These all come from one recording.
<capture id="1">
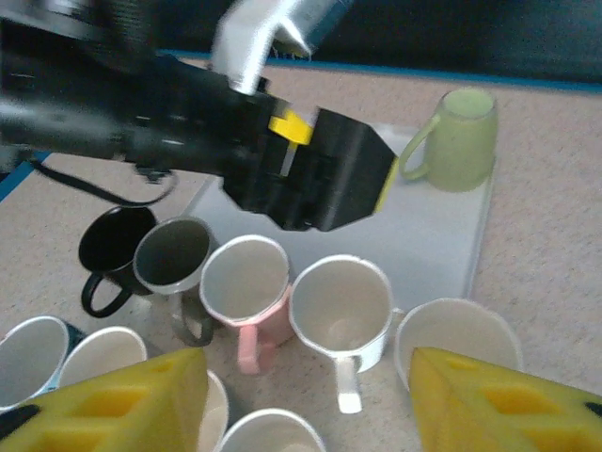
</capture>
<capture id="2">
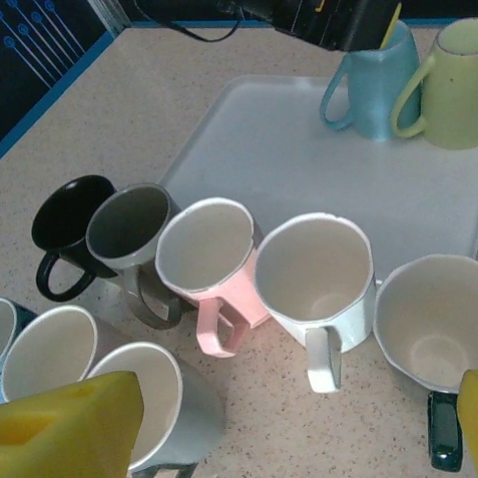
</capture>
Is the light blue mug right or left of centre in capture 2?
right
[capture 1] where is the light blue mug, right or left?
left
